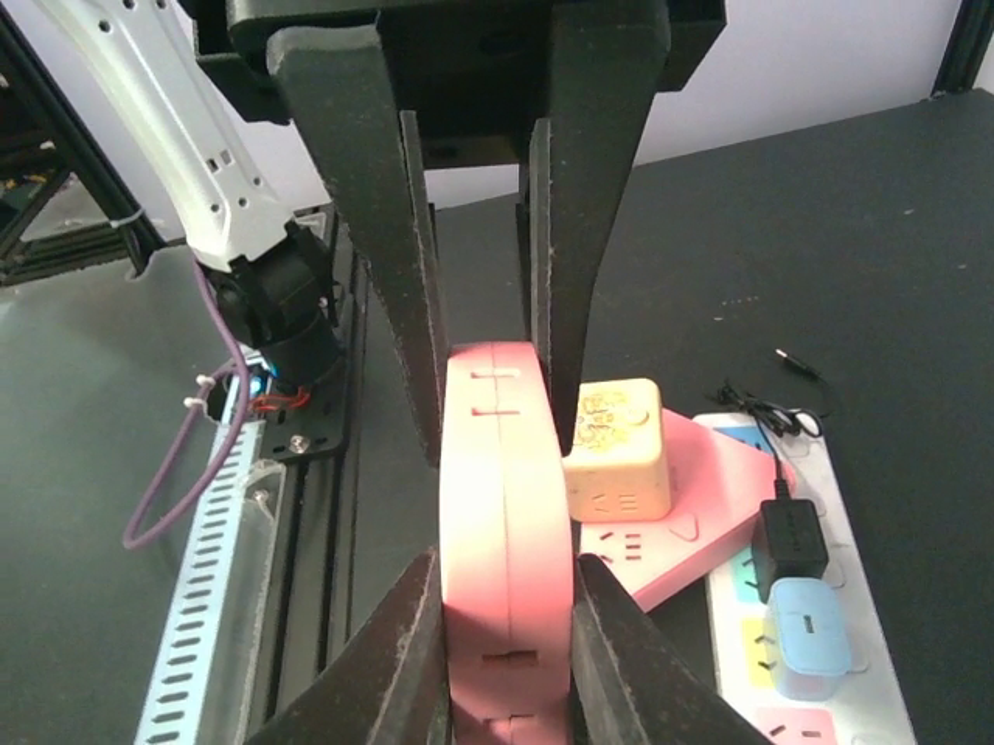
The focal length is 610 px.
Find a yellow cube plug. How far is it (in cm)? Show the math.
Pixel: (620, 450)
Edges: (609, 380), (620, 521)
Size in the image = √((620 - 609)² + (521 - 380)²) = 141 px
True size ≈ 7.6 cm
Depth = focal length × true size / size in the image = 610 × 7.6 / 141 = 32.9 cm
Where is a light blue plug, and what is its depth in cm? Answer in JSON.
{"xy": [811, 640], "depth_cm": 26.4}
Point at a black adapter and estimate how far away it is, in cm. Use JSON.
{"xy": [791, 536], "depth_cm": 29.1}
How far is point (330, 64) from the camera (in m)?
0.093
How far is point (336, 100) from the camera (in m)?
0.095
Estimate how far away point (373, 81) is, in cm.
9.5
